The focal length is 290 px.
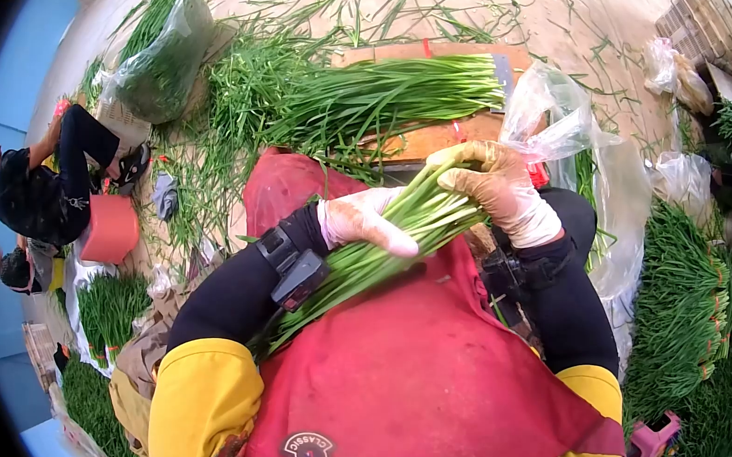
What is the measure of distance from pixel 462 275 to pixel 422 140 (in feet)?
1.094

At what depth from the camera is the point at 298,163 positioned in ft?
1.569

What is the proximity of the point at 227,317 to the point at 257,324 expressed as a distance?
0.146 ft

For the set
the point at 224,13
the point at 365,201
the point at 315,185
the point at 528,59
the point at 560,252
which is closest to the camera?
the point at 560,252

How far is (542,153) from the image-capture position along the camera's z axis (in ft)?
1.447

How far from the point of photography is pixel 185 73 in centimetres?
88.6

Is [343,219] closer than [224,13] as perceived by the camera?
Yes

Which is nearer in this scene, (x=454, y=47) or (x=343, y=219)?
(x=343, y=219)

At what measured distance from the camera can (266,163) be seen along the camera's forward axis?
45.9 centimetres

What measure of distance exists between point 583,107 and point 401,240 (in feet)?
1.742

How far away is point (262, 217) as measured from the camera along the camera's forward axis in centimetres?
44.0

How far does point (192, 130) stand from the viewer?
100.0 cm

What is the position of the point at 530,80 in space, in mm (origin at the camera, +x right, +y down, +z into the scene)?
(360, -339, 508)

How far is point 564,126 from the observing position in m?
0.427

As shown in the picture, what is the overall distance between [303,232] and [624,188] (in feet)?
2.577

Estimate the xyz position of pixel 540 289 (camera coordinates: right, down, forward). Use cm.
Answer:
(18.8, 6.9, 26.7)

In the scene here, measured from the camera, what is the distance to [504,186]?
25.5 centimetres

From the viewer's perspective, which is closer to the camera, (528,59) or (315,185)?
(315,185)

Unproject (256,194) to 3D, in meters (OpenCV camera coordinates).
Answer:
(-0.181, -0.054, 0.446)

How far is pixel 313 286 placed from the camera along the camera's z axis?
0.293 metres

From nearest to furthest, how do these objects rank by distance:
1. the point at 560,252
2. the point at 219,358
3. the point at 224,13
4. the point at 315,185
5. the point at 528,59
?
the point at 219,358 < the point at 560,252 < the point at 315,185 < the point at 528,59 < the point at 224,13

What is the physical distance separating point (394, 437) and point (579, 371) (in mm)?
205

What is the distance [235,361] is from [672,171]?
137.1cm
